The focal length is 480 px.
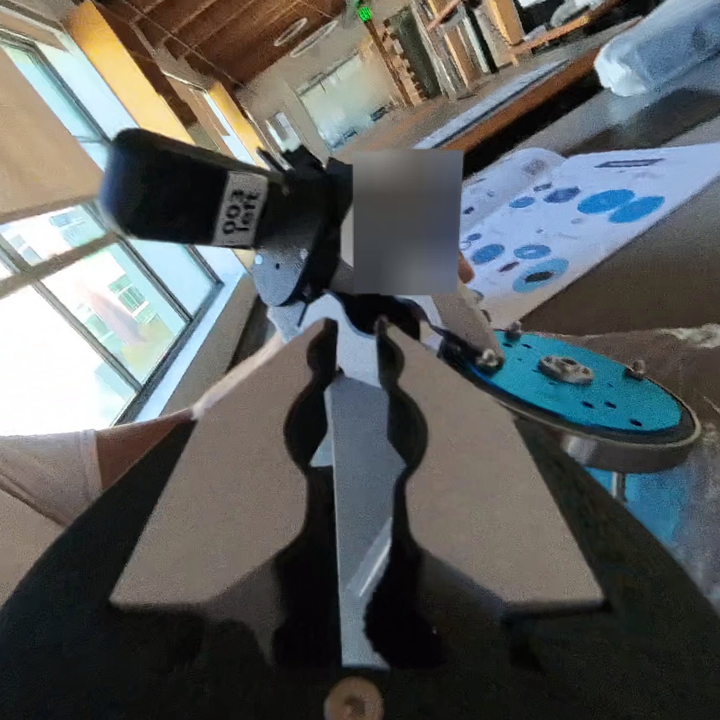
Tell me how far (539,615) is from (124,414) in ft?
9.306

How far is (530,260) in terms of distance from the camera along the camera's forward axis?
1.238 feet

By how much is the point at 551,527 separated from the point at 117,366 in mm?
3025

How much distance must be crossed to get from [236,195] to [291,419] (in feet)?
0.596

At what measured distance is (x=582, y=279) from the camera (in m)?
0.313

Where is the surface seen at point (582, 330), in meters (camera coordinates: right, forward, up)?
(0.123, 0.268, 0.015)

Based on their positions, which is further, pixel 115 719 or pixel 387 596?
pixel 387 596

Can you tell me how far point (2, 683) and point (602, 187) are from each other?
1.532ft

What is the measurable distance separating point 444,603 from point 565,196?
0.444 metres

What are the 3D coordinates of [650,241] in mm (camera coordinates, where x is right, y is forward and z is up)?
(181, 303, 73)

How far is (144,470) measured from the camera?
0.084 m

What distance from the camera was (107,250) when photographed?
11.532 feet

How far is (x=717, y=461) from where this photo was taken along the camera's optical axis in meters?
0.164

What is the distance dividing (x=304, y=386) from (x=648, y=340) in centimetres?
19.8

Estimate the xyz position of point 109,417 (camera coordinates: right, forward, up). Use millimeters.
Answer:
(-1322, 2540, -312)

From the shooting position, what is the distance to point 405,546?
0.078m

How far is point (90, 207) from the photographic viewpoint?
3.564 meters

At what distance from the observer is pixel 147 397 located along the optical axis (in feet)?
9.163

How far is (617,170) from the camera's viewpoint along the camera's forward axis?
1.387 ft
